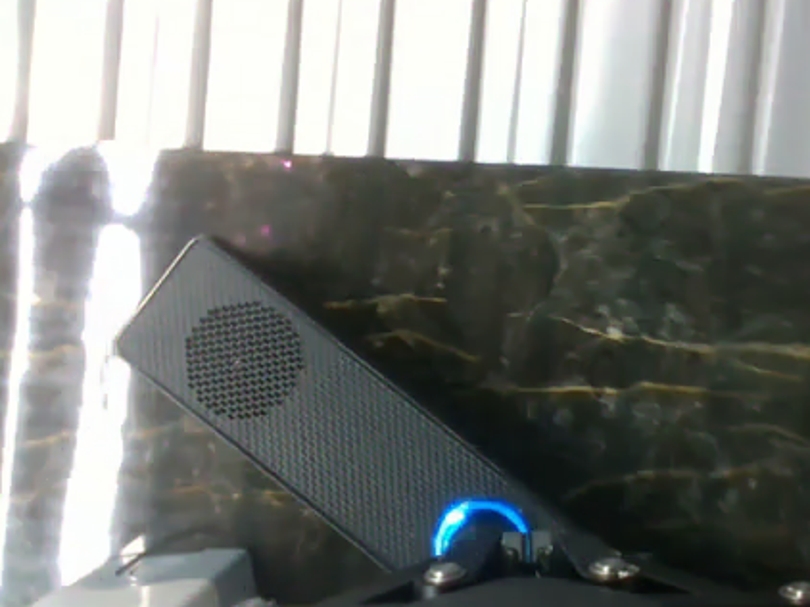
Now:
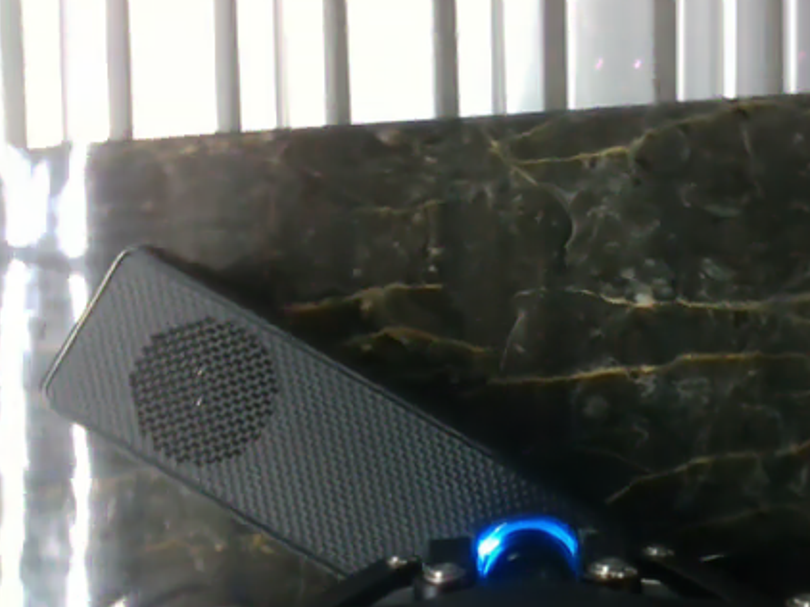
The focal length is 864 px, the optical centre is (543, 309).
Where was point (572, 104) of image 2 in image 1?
[572, 162]
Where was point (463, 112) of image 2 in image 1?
[480, 158]
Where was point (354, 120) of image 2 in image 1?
[387, 155]
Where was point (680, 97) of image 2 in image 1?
[662, 167]
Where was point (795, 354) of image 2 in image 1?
[736, 394]
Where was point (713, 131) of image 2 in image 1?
[688, 199]
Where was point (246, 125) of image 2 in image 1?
[297, 149]
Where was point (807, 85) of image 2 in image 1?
[772, 171]
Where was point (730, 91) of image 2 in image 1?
[705, 167]
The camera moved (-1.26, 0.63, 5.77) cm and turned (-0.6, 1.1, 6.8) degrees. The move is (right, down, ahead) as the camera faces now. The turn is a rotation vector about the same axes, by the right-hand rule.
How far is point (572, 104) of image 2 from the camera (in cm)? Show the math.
Match in image 1: (572, 162)
Lens distortion: small
With the camera's turn undone = (572, 162) rotated by (0.6, -1.1, -6.8) degrees = (537, 151)
Shift in y = 151 - 104 = 47 px
Pixels from centre = 151 - 309 = -158 px
Depth = (focal length × move down - pixels from centre × move ahead) / shift = (864 × 0.63 - (-158) × 5.77) / 47 = (544.32 - (-911.66)) / 47 = 1455.98 / 47 = 31.0 cm
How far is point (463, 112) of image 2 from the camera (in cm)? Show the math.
Match in image 1: (480, 158)
Lens distortion: small
With the camera's turn undone = (480, 158) rotated by (0.6, -1.1, -6.8) degrees = (445, 158)
Shift in y = 158 - 112 = 46 px
Pixels from centre = 158 - 309 = -151 px
Depth = (focal length × move down - pixels from centre × move ahead) / shift = (864 × 0.63 - (-151) × 5.77) / 46 = (544.32 - (-871.27)) / 46 = 1415.59 / 46 = 30.8 cm
